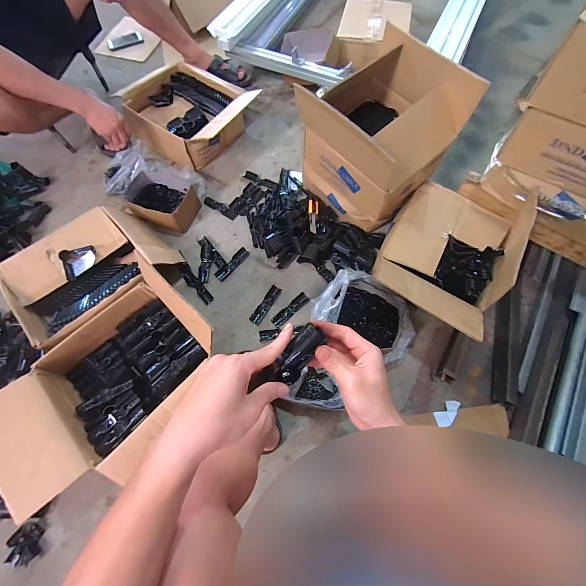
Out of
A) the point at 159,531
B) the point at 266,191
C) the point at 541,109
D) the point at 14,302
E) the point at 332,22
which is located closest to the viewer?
the point at 159,531

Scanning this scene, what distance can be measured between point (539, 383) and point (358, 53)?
1.322 metres

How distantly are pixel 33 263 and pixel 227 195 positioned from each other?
58.7 centimetres

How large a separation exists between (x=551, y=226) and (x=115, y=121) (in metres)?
1.270

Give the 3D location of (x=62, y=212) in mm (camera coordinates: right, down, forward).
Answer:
(-816, -286, 1014)

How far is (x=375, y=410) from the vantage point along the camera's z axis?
1.098ft

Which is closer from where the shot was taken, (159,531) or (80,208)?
(159,531)

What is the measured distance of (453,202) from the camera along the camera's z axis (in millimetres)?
841

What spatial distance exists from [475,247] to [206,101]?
3.508 feet

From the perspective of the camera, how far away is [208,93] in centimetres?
110.4

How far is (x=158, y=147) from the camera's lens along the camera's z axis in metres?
1.067

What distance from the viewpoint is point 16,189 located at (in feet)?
3.297

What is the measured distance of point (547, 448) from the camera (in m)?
0.678

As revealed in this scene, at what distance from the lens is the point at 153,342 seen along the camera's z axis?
0.722 m

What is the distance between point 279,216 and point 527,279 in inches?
30.86

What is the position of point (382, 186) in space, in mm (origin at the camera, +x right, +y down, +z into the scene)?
(213, -253, 681)

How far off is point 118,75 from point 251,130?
663 millimetres

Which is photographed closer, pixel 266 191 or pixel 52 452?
pixel 52 452

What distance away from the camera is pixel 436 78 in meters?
0.693

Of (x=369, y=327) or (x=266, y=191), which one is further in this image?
(x=266, y=191)

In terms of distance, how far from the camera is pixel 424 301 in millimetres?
635

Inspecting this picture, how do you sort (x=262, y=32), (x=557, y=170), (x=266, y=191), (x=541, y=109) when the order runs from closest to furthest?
1. (x=541, y=109)
2. (x=557, y=170)
3. (x=266, y=191)
4. (x=262, y=32)

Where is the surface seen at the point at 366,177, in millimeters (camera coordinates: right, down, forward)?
(182, -286, 710)
